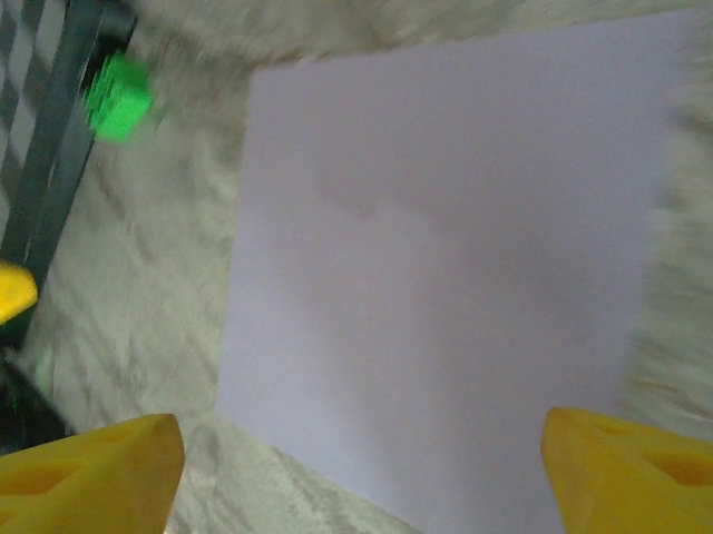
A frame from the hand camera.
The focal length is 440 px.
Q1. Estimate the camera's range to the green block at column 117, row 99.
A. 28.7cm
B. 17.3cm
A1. A

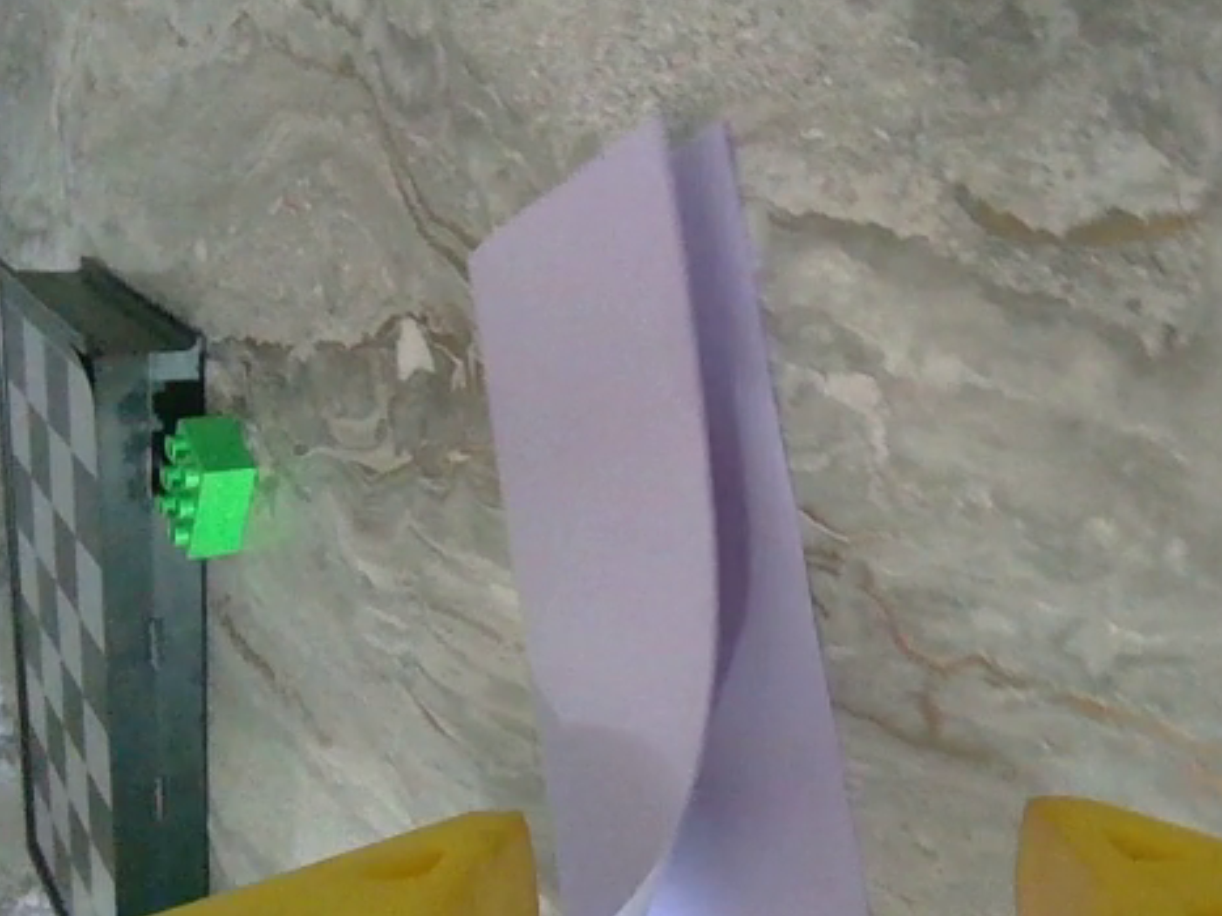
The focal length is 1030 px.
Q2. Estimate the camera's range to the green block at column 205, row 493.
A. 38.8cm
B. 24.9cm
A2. A

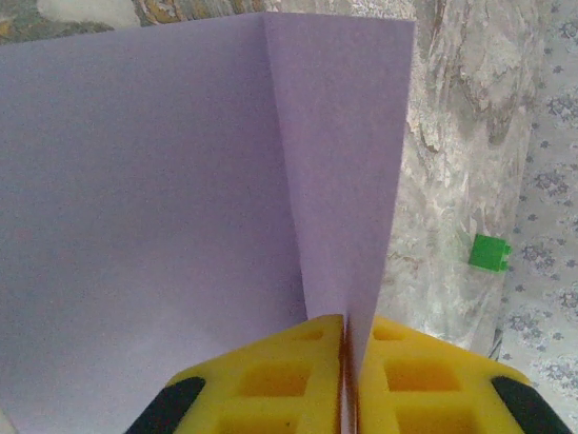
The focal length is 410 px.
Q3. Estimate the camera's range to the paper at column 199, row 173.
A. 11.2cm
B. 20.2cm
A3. A

